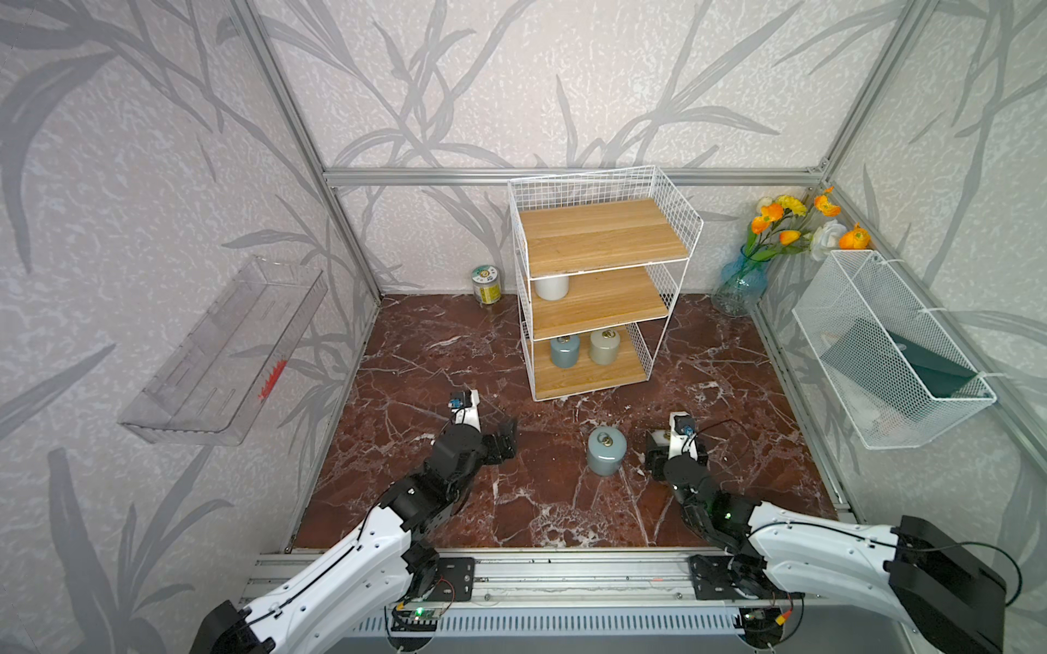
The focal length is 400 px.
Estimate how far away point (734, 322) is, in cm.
116.9
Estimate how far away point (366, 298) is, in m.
1.231
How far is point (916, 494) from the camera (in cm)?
74.7
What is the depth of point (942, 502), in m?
0.693
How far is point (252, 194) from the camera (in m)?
0.768
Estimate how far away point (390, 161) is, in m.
0.951
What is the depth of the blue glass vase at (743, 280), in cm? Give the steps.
Physical size ≈ 21.7 cm
Edges: (725, 315), (761, 245)
Apparent size = √((761 - 725)² + (315 - 245)²) = 79 px
Distance = focal length · physical size / apparent size = 400 · 21.7 / 79 = 109.9 cm
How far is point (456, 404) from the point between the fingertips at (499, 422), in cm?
14.9
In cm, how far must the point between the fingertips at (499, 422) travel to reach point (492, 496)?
16.9
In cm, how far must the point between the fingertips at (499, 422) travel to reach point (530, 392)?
19.2
